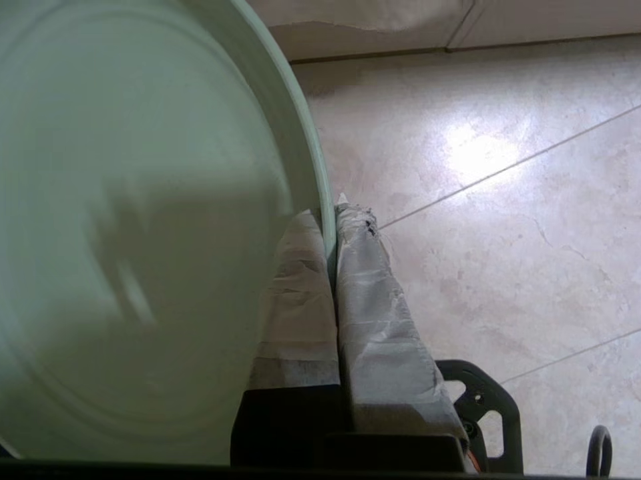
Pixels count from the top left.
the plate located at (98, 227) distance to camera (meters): 0.17
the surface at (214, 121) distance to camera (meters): 0.14
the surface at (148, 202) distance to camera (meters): 0.16
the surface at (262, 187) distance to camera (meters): 0.14
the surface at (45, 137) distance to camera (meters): 0.16
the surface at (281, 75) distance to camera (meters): 0.12
